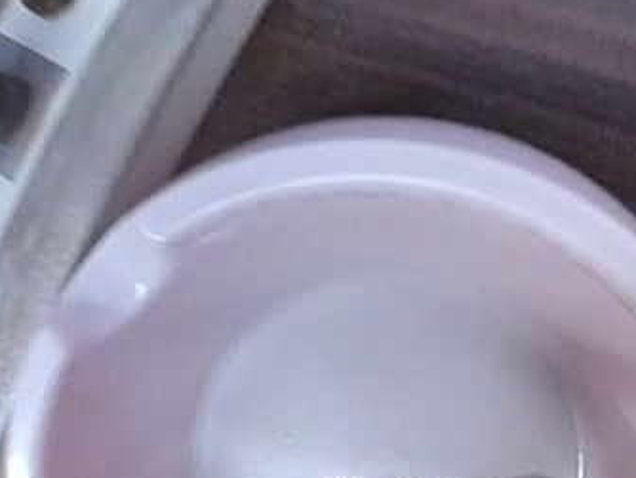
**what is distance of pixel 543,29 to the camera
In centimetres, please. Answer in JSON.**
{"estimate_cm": 14.7}

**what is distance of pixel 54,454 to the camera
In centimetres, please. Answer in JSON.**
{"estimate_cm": 11.3}

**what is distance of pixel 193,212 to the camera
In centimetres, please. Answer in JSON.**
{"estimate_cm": 10.8}

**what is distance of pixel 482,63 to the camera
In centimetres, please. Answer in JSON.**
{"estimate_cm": 14.9}

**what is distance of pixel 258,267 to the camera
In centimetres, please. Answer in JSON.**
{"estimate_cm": 12.9}

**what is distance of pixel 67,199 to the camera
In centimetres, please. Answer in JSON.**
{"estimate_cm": 14.1}

